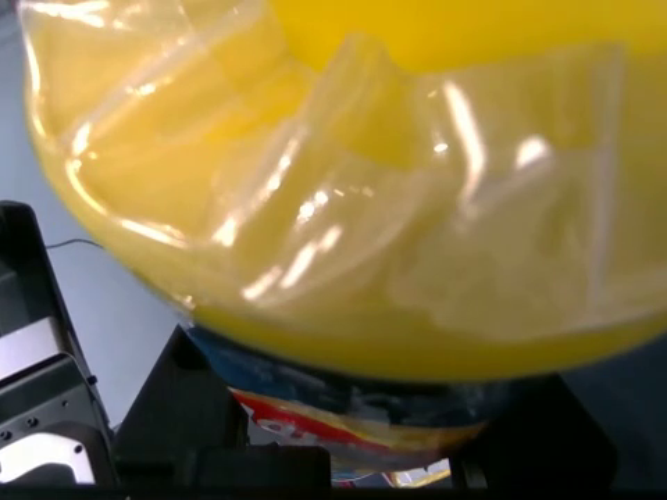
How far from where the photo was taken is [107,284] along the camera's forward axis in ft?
4.711

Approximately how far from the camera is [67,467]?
385mm

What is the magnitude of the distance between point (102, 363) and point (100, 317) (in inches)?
6.00

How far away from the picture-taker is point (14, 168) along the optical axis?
66.95 inches

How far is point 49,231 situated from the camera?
153.7 cm

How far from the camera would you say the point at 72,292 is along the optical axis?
1435 millimetres

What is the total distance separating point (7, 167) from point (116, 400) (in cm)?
111.6

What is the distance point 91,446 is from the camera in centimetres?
39.8

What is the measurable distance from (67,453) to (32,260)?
23.0cm

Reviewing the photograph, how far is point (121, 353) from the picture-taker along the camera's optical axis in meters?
1.308

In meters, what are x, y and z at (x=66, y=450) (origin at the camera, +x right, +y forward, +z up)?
(-0.241, 0.393, -0.181)

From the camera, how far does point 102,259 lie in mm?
1491

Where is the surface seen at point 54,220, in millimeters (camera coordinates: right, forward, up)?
(-998, 1559, 107)

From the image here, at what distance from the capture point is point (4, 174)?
1.687m

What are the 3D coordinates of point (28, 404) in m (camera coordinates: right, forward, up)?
(-0.298, 0.423, -0.152)

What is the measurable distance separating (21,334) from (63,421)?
0.333 ft
